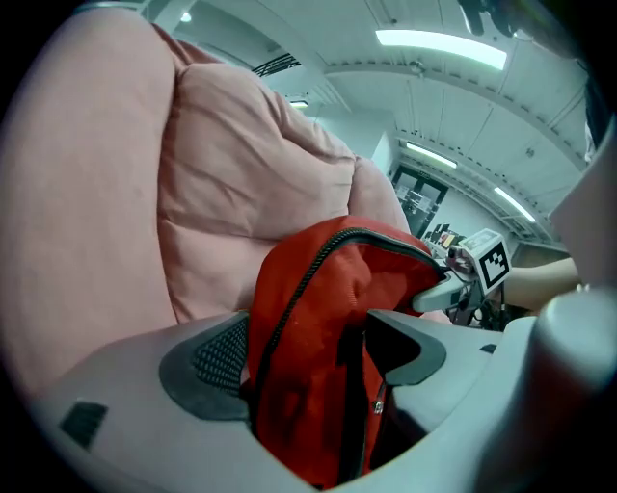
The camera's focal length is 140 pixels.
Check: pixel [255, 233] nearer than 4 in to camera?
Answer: no
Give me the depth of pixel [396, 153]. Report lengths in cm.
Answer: 341.0 cm or so.
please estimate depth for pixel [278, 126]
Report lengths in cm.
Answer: I'd say 14.0 cm.
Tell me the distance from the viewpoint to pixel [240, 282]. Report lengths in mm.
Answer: That's 138 mm.
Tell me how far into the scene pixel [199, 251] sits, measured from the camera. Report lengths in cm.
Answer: 10.8 cm from the camera.
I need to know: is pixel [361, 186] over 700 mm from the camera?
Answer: no
